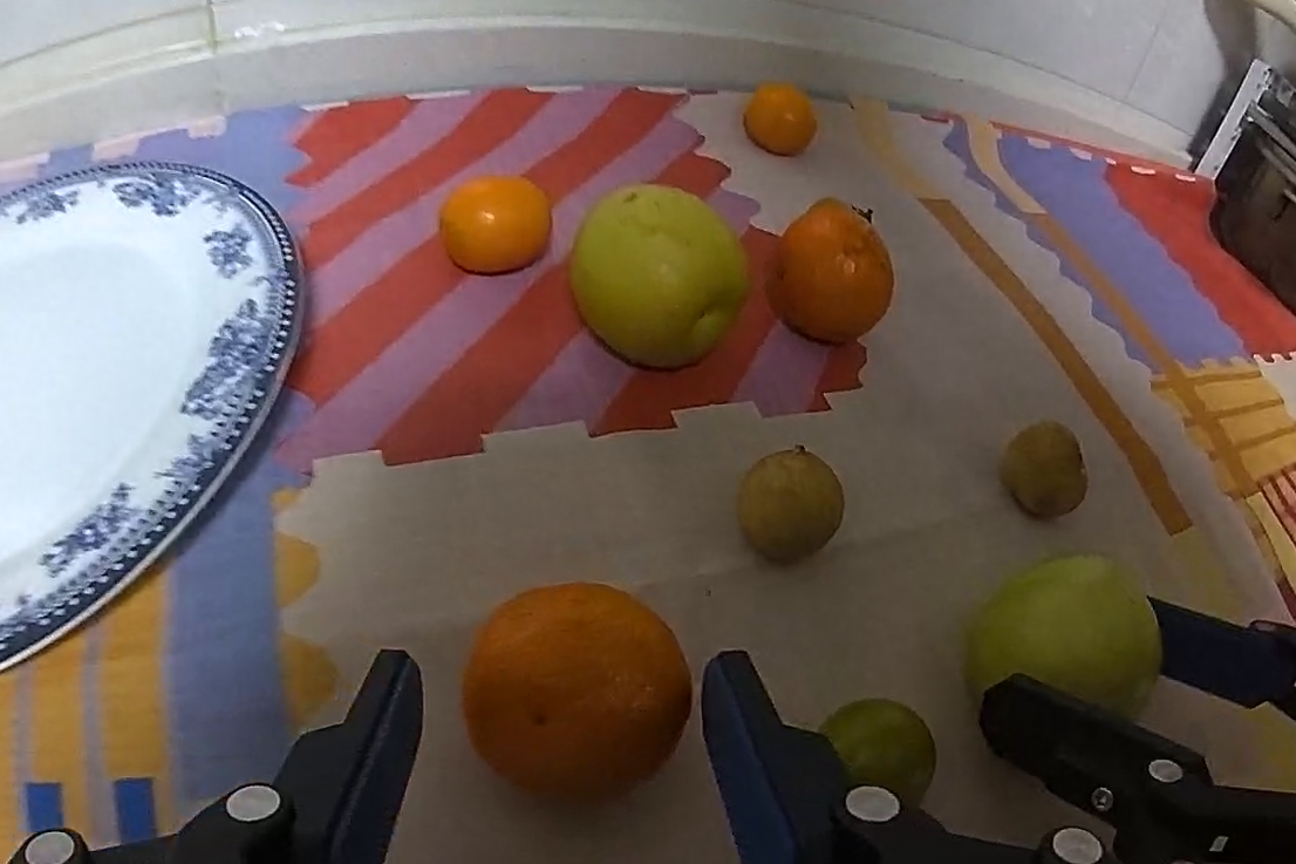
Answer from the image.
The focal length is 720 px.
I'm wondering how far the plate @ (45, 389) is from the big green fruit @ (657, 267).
About 7.1 inches

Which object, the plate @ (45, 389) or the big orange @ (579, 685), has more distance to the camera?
The plate

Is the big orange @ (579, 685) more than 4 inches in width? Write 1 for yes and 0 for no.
0

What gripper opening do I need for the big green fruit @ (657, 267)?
About 1.9 inches

